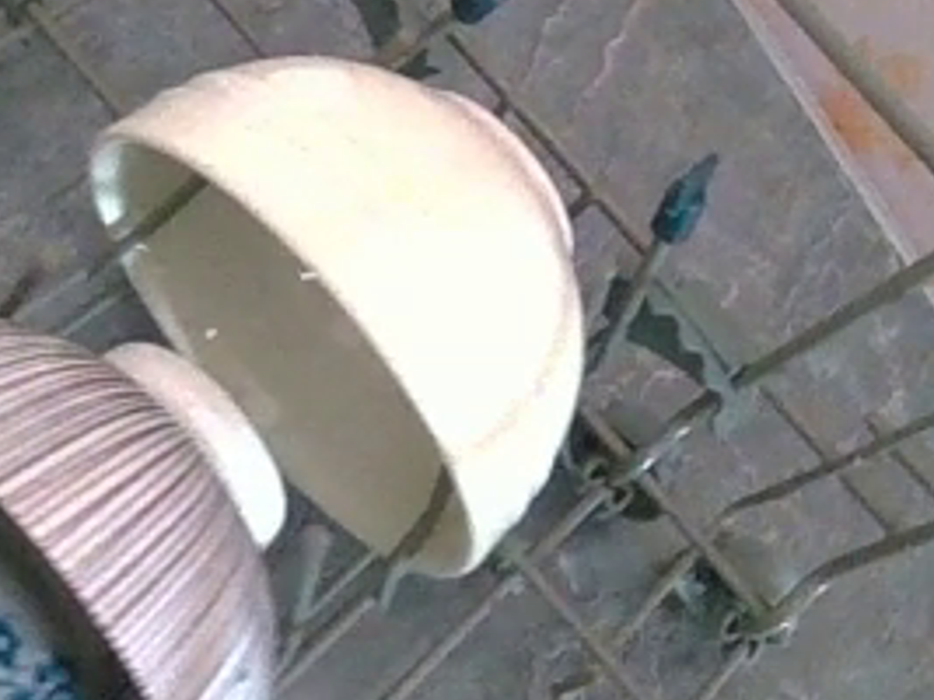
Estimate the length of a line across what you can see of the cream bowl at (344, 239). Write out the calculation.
Real size ≈ 9.6 cm
Edges: (202, 74), (545, 475)
Apparent size = √((545 − 202)² + (475 − 74)²) = 528 px
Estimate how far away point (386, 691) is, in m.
0.35
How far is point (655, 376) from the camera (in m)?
0.41
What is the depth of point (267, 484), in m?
0.21
